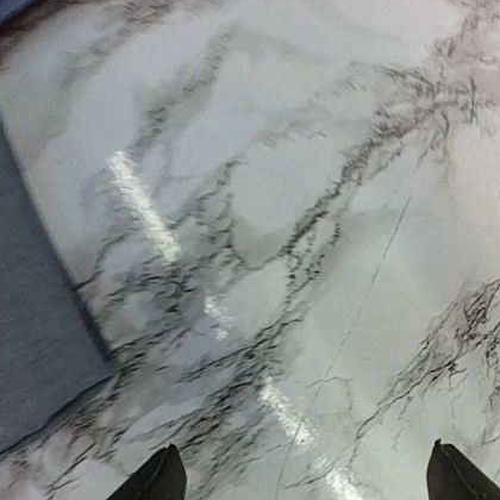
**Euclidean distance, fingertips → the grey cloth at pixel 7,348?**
about 13.9 centimeters

